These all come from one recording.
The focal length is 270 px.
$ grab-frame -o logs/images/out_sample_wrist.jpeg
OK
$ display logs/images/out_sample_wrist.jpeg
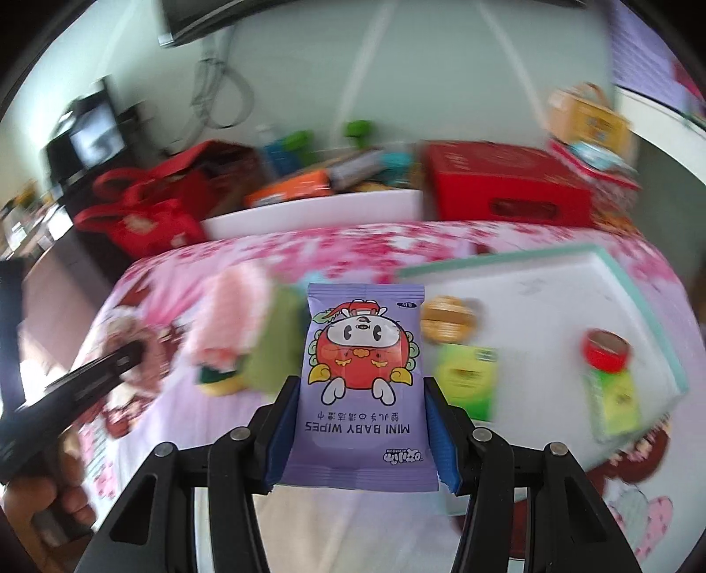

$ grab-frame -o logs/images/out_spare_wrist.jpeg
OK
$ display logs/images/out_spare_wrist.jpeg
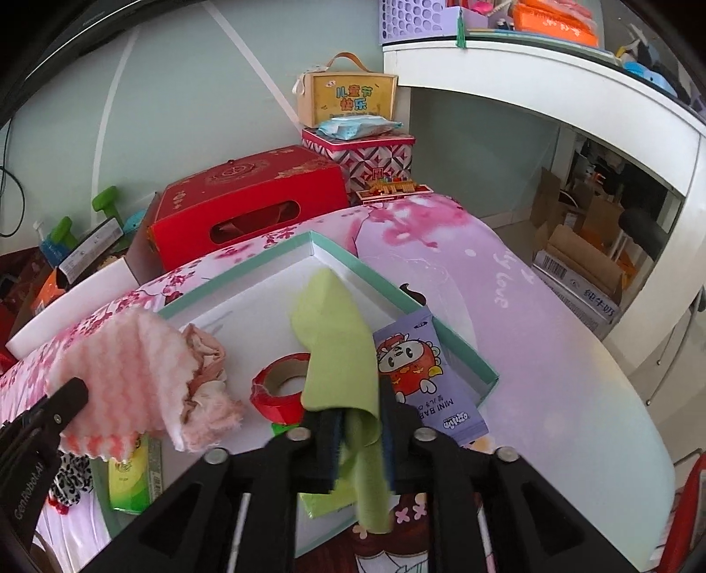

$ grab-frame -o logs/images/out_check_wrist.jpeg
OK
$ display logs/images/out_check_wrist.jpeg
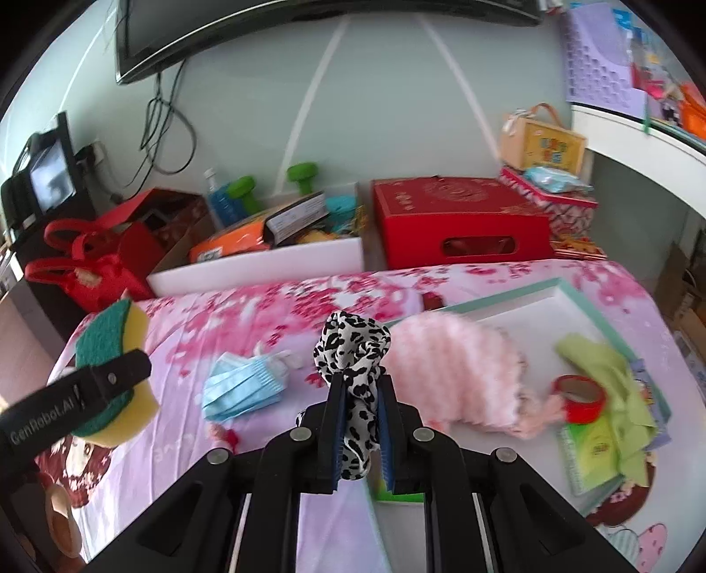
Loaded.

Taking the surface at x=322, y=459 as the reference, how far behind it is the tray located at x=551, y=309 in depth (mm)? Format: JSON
{"estimate_mm": 201}
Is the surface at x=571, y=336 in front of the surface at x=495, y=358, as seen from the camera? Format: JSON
{"estimate": false}
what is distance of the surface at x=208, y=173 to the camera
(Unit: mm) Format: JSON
{"estimate_mm": 515}
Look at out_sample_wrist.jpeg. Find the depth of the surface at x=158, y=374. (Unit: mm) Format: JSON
{"estimate_mm": 181}
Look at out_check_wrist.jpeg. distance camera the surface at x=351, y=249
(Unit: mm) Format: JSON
{"estimate_mm": 378}
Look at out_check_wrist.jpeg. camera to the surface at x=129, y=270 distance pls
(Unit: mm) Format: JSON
{"estimate_mm": 349}
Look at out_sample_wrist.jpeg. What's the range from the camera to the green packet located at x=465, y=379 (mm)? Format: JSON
{"estimate_mm": 188}
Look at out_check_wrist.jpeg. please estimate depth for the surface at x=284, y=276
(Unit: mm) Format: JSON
{"estimate_mm": 395}
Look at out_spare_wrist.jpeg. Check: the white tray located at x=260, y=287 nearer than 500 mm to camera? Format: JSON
{"estimate": true}
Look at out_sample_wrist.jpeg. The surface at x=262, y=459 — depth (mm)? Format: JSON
{"estimate_mm": 67}
